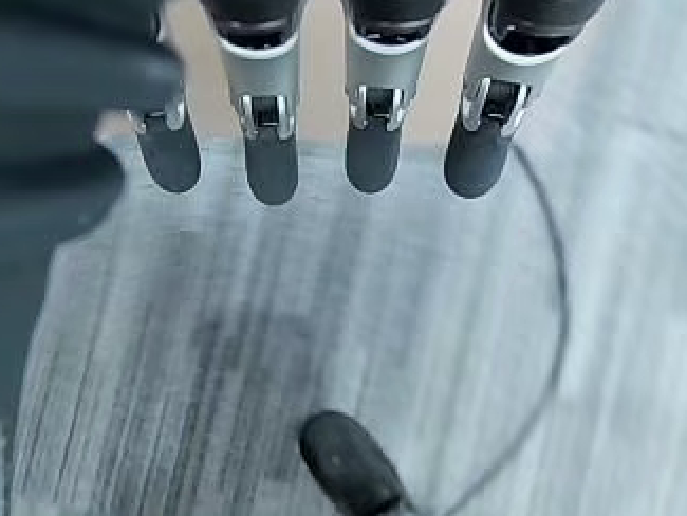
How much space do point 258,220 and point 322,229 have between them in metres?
0.063

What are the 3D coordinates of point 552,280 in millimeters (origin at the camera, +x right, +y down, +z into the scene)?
(196, 24, 669)

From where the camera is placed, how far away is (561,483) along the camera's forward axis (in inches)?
25.02

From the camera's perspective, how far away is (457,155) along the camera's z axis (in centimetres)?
17.4

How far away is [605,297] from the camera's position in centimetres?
67.0

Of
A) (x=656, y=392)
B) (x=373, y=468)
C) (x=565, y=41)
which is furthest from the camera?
(x=656, y=392)

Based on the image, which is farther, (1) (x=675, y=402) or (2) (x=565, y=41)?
(1) (x=675, y=402)

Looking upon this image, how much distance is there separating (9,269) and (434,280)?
61.1 cm

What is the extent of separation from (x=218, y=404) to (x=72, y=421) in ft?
0.471

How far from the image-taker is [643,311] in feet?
2.204

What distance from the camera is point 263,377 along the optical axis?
0.627 meters

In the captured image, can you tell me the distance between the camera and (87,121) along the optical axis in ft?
0.198

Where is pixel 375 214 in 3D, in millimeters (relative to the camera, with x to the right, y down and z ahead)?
(29, -41, 665)

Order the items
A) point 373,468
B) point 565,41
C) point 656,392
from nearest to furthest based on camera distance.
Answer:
1. point 565,41
2. point 373,468
3. point 656,392

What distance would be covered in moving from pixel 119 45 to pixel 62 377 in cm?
62.2

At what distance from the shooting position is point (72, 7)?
0.170ft

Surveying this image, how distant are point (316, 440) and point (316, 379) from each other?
6.0 cm

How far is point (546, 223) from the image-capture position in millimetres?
678

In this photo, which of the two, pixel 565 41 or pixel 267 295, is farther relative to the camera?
pixel 267 295

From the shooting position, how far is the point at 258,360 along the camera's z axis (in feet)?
2.066

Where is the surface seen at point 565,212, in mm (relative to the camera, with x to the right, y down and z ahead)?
(208, -40, 681)

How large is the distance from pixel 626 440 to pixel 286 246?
36.7 cm
